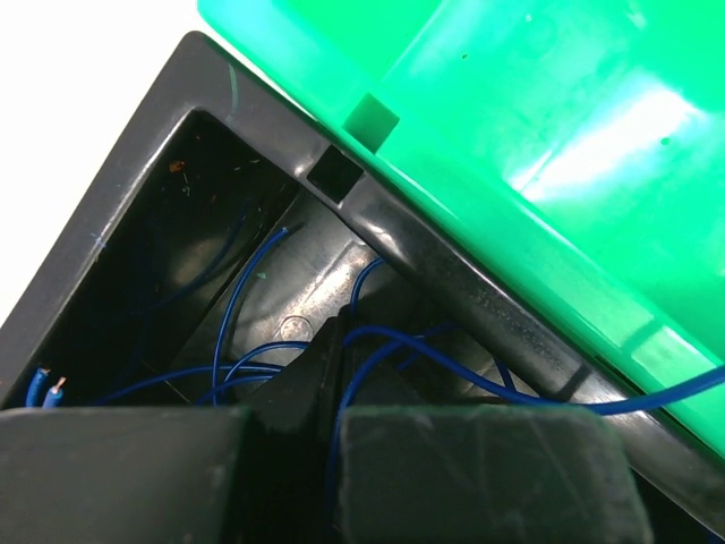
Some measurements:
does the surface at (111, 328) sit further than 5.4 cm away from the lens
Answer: Yes
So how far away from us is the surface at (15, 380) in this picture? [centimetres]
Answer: 8.5 cm
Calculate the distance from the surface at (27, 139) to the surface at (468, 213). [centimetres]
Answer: 17.4 cm
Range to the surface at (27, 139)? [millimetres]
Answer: 162 mm
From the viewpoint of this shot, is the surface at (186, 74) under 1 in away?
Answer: No
